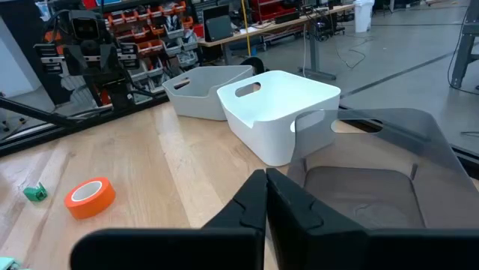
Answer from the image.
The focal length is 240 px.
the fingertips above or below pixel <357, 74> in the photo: below
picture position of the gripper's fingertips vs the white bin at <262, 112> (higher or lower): lower
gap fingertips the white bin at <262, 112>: 40.5 cm
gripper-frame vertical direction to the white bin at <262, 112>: down
